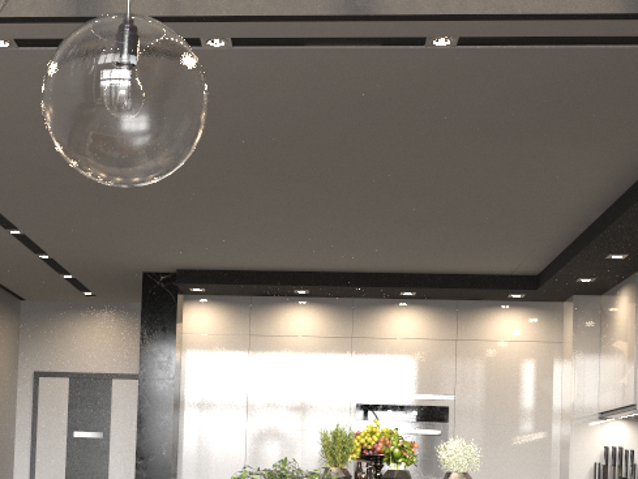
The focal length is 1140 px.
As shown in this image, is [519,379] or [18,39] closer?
[18,39]

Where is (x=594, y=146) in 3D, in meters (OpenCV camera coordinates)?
(1.14, -0.37, 5.07)

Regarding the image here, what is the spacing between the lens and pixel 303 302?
329 inches

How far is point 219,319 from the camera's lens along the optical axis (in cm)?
832

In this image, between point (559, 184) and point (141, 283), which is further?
point (141, 283)

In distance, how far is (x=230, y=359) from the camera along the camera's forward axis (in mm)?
8259

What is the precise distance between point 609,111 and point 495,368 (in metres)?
3.87

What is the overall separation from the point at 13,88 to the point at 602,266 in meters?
3.98

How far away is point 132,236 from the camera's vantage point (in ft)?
22.7

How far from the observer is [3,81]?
14.2 feet

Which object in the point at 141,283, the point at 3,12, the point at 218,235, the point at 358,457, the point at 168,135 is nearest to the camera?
the point at 168,135

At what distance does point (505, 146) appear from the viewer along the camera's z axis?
5.08m

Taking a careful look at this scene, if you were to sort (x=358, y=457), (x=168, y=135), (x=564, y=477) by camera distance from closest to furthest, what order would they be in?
(x=168, y=135), (x=358, y=457), (x=564, y=477)

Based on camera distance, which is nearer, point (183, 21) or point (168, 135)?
point (168, 135)

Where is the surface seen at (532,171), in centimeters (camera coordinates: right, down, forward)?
(96, -29, 546)

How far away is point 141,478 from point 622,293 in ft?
11.1

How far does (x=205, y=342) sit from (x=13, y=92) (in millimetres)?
4073

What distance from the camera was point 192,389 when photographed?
26.9ft

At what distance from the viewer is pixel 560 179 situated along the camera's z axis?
18.3 feet

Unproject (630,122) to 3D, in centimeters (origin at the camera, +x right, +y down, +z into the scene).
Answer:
(120, -44, 476)

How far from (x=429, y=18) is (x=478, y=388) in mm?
4828

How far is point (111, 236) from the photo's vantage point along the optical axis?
22.8ft

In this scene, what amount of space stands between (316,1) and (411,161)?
1654mm
